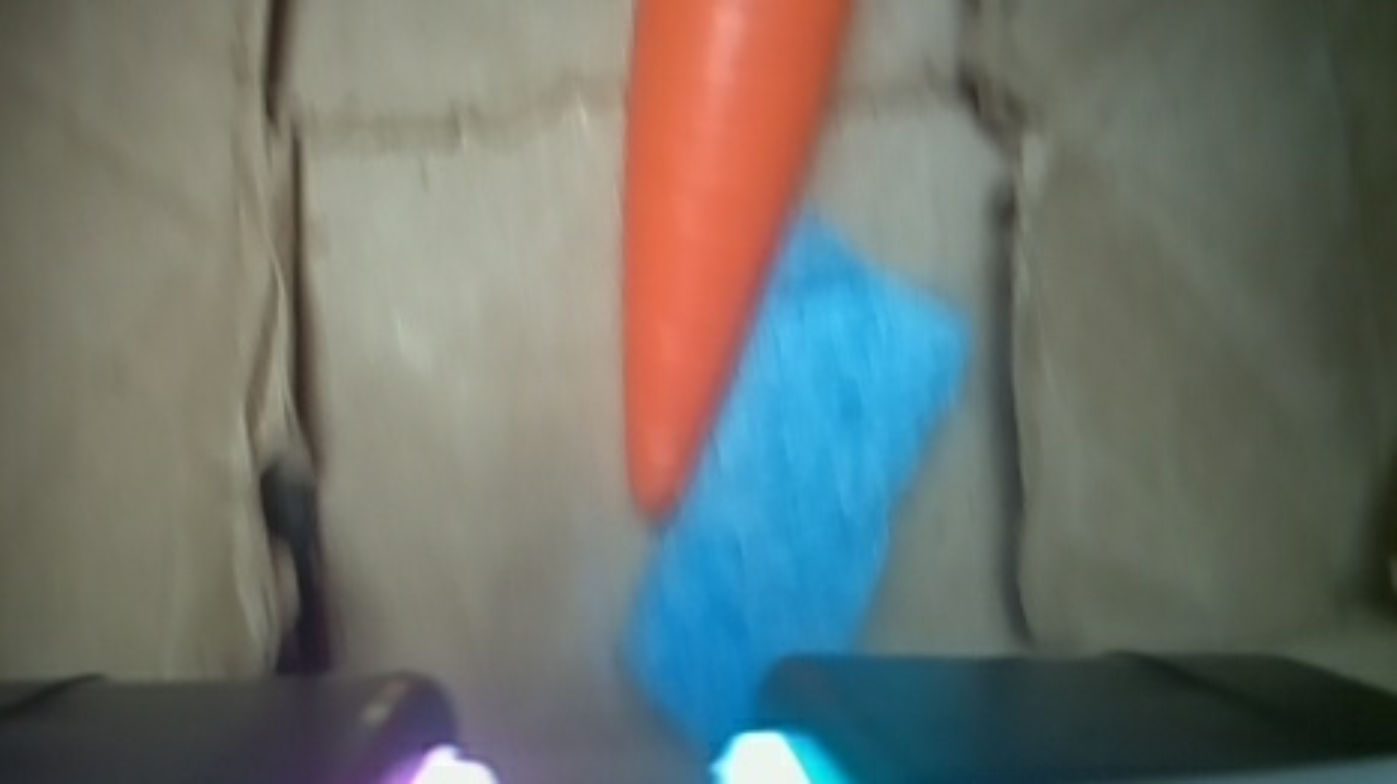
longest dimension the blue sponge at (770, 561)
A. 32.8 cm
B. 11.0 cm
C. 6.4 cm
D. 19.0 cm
C. 6.4 cm
